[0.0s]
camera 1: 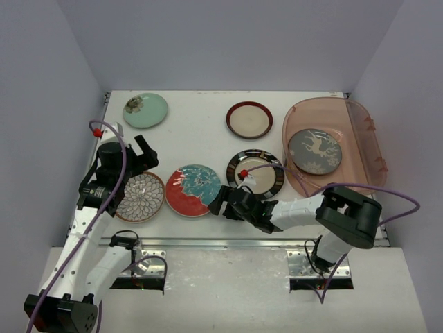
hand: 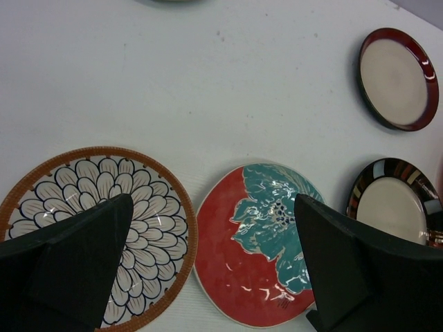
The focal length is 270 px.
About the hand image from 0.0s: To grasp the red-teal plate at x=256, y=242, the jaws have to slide right.
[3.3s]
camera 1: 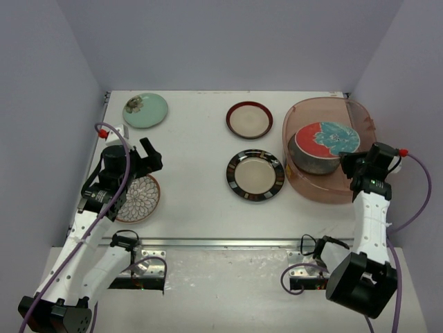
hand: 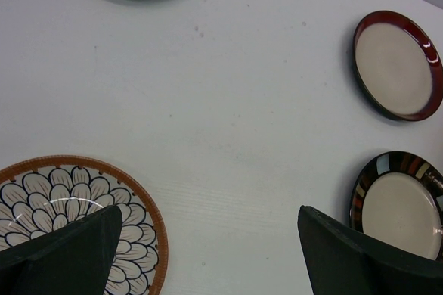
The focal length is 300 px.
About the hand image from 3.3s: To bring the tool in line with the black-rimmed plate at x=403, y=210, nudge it right.
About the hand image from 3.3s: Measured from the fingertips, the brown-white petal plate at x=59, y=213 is twenty-two centimetres away.
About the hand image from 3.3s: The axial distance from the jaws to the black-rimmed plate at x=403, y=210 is seventeen centimetres.
